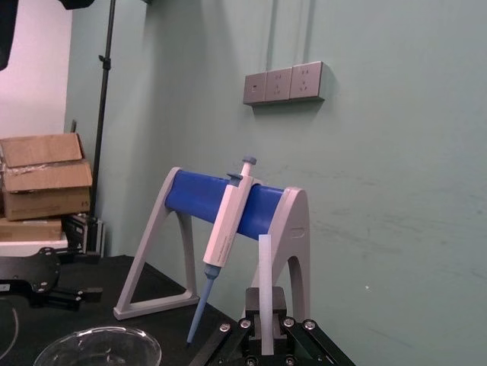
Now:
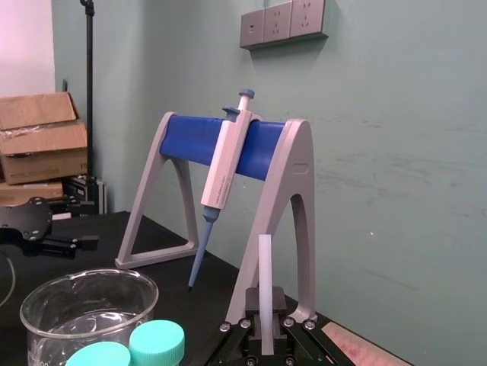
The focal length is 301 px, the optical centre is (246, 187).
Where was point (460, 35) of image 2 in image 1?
[442, 108]
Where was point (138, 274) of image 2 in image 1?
[143, 334]
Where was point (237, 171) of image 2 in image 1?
[238, 231]
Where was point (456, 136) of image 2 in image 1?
[444, 198]
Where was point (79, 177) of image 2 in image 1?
[79, 215]
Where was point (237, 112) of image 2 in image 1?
[240, 178]
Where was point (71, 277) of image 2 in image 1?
[78, 335]
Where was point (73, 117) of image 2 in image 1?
[79, 157]
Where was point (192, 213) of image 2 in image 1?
[192, 262]
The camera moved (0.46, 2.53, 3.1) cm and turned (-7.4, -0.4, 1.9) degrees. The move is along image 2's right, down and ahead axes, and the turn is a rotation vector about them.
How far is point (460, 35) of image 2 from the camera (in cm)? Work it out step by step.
Same point in image 1: (442, 108)
Lens distortion: small
Corrected for the turn = (442, 108) rotated by (7.4, 0.4, -1.9) degrees = (451, 57)
Parallax in y = 57 − 35 = 22 px
Pixels from centre = 57 − 187 = -130 px
Depth = (focal length × move down − pixels from centre × move ahead) / parallax = (301 × 2.53 − (-130) × 3.1) / 22 = (761.53 − (-403)) / 22 = 1164.53 / 22 = 52.9 cm
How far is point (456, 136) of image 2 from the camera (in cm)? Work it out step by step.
Same point in image 1: (444, 198)
Lens distortion: small
Corrected for the turn = (444, 198) rotated by (7.4, 0.4, -1.9) degrees = (448, 152)
Parallax in y = 152 − 136 = 16 px
Pixels from centre = 152 − 187 = -35 px
Depth = (focal length × move down − pixels from centre × move ahead) / parallax = (301 × 2.53 − (-35) × 3.1) / 16 = (761.53 − (-108.5)) / 16 = 870.03 / 16 = 54.4 cm
